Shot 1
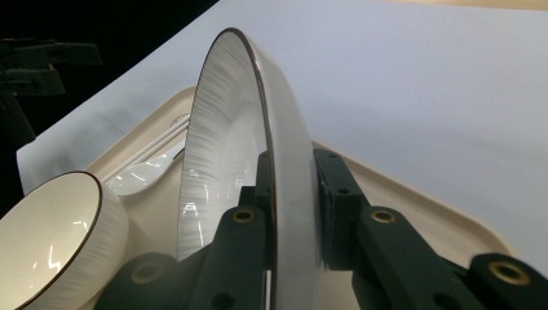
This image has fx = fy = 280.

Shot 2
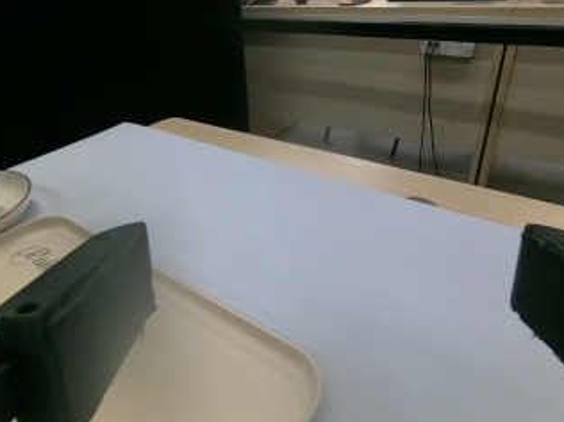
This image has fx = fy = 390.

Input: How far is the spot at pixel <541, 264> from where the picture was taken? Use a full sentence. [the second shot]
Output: The spot at pixel <541, 264> sits 7.7 cm from the camera.
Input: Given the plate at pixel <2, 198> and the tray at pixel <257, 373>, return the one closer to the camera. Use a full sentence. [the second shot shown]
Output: Looking at the plate at pixel <2, 198> and the tray at pixel <257, 373>, the camera sits closer to the tray.
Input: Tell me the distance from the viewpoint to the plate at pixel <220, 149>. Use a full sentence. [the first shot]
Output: The distance from the camera to the plate at pixel <220, 149> comes out to 19.8 cm.
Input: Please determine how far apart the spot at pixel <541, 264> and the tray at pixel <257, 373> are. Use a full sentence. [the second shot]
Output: The distance of the spot at pixel <541, 264> from the tray at pixel <257, 373> is about 22.1 cm.
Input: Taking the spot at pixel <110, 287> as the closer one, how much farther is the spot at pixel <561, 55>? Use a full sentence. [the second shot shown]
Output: The depth gap between the spot at pixel <110, 287> and the farther spot at pixel <561, 55> is 110.4 cm.
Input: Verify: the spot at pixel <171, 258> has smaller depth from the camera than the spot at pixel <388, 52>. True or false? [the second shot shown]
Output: true
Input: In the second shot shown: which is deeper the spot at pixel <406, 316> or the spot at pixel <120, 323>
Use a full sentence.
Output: When the spot at pixel <406, 316> and the spot at pixel <120, 323> are compared by camera distance, the farther is the spot at pixel <406, 316>.
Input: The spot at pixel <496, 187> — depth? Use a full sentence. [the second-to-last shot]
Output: The spot at pixel <496, 187> sits 18.3 cm from the camera.
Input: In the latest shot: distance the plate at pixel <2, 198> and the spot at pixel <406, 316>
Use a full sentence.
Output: The plate at pixel <2, 198> and the spot at pixel <406, 316> sit about 47.7 cm from each other.
